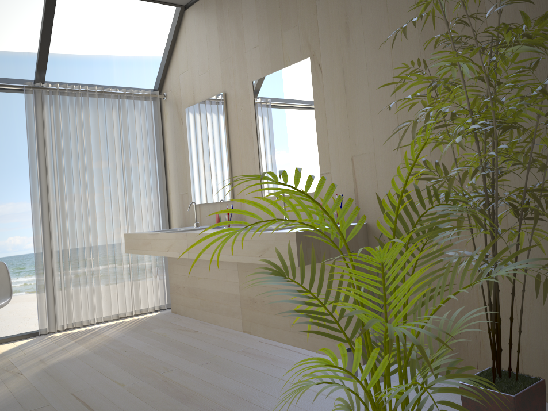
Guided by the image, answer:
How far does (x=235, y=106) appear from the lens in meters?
3.94

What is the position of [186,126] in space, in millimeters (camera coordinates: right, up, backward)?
(-795, 718, -4604)

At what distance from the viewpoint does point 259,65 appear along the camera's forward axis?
144 inches

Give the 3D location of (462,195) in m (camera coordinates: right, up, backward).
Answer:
(0.63, 0.04, -1.71)

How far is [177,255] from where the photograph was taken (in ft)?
12.2

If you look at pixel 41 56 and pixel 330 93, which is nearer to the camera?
pixel 330 93

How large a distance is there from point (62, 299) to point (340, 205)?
2624 millimetres

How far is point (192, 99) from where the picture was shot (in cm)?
449

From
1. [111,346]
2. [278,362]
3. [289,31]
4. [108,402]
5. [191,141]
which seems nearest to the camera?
[108,402]

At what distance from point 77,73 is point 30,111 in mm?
10814

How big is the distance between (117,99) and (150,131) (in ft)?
1.41

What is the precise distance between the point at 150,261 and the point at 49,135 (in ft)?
4.66

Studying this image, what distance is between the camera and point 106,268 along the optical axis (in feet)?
14.8

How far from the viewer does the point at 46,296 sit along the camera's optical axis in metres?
4.25

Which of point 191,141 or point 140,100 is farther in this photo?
point 140,100

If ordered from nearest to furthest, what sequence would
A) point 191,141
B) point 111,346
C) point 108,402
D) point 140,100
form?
point 108,402 < point 111,346 < point 191,141 < point 140,100

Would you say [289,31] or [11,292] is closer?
[289,31]

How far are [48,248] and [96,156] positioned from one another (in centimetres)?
88

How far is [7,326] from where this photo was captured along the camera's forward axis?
13165 millimetres

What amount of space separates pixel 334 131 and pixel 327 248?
77 cm

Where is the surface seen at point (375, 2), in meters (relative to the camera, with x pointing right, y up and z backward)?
(0.56, 1.12, -2.75)

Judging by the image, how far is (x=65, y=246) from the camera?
4.32m

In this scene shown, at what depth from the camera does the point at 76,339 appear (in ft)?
13.3
